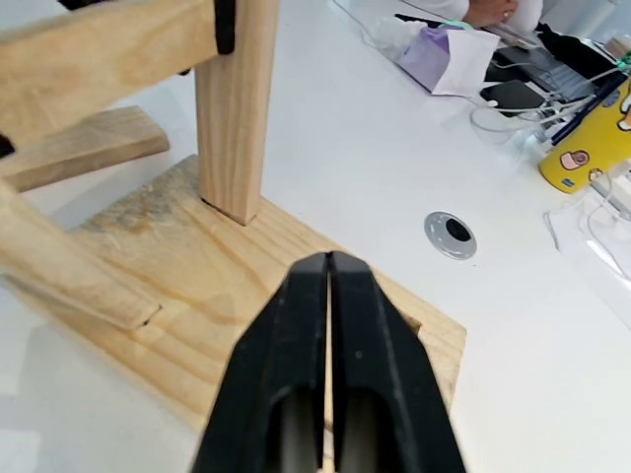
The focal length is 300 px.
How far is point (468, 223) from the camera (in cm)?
32.3
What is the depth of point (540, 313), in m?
0.28
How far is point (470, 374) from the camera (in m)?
0.22
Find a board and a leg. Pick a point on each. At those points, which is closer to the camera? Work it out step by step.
Board: at (213, 270), depth ≈ 18.7 cm
Leg: at (233, 81), depth ≈ 14.9 cm
Comparison: 14.9 < 18.7
Answer: leg
